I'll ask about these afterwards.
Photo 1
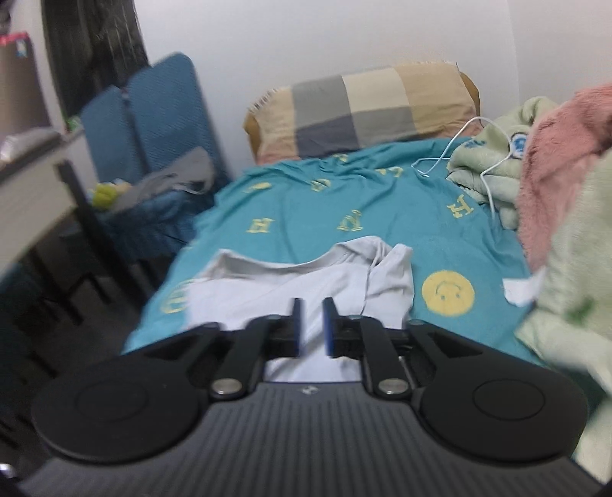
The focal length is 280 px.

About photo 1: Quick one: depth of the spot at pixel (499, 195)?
39.2 cm
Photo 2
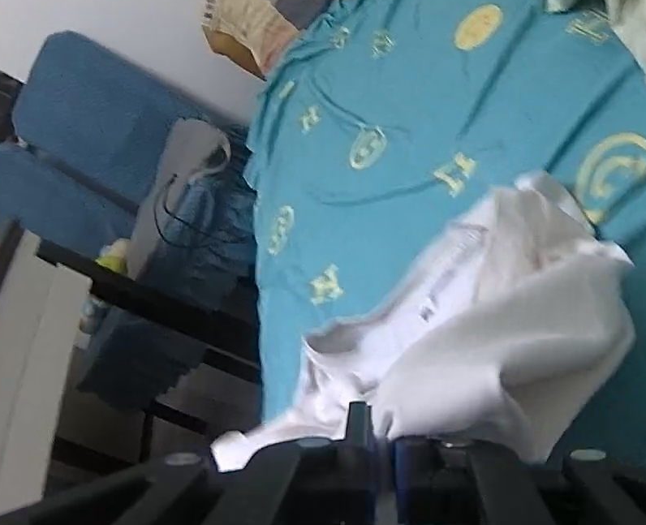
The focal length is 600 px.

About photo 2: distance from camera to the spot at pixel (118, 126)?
160.5 cm
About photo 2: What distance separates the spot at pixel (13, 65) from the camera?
151.5 cm
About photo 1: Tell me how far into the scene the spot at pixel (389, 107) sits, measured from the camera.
72.6 cm
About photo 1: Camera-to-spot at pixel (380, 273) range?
30.2 cm
